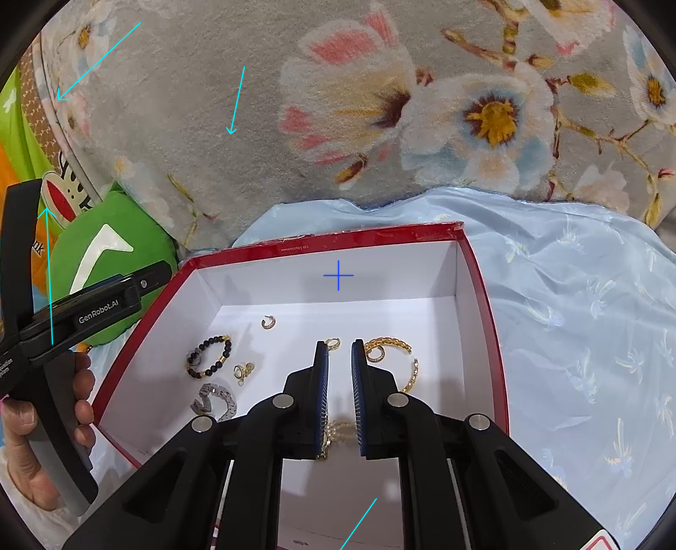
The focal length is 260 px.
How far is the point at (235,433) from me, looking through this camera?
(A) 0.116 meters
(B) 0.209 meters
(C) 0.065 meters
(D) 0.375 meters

C

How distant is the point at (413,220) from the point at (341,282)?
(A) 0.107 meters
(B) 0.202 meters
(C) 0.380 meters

A

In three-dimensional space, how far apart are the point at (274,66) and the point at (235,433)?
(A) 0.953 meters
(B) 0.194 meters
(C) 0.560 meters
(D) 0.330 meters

D

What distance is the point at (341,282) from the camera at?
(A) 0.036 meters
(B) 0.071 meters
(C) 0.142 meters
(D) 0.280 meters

D

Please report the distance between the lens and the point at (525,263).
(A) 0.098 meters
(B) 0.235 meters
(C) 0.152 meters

B

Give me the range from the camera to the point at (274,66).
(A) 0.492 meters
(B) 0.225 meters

B

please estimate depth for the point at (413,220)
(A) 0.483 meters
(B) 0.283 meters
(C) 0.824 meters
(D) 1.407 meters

B

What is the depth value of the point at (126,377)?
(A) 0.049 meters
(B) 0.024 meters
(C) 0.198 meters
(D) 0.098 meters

C

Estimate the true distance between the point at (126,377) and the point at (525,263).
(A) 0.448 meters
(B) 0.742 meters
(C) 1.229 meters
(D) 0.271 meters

A

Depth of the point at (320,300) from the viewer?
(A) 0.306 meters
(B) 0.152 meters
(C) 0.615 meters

A

